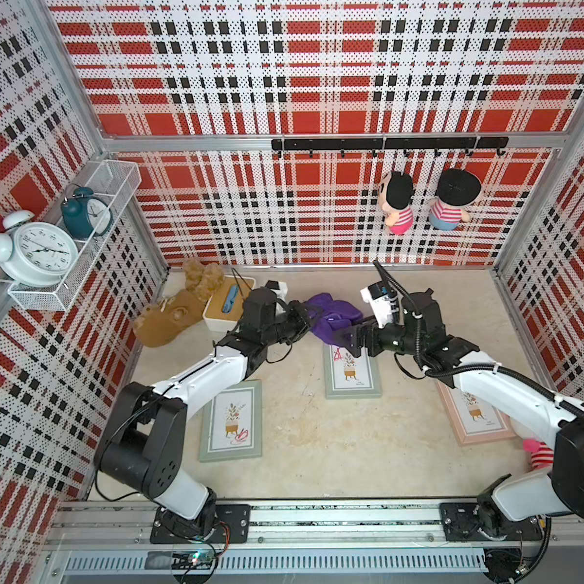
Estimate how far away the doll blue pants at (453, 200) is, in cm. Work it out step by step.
Opposite edges: (444, 230), (462, 171)
Physical span ≈ 16.3 cm
Span in pixels = √((462 − 444)² + (230 − 171)²) = 62 px
Focal length ≈ 360 px
Distance = focal length × physical span ÷ span in pixels = 360 × 16.3 ÷ 62 = 94.6 cm
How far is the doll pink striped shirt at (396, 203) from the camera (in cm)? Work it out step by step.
Opposite edges: (394, 170), (397, 236)
Physical span ≈ 18.0 cm
Span in pixels = √((397 − 394)² + (236 − 170)²) = 66 px
Distance = focal length × physical span ÷ span in pixels = 360 × 18.0 ÷ 66 = 98.2 cm
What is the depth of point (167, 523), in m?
0.748
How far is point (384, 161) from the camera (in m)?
0.988
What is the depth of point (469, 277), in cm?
122.6
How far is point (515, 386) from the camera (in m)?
0.520
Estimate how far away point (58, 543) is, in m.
0.733
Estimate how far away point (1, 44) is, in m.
0.648
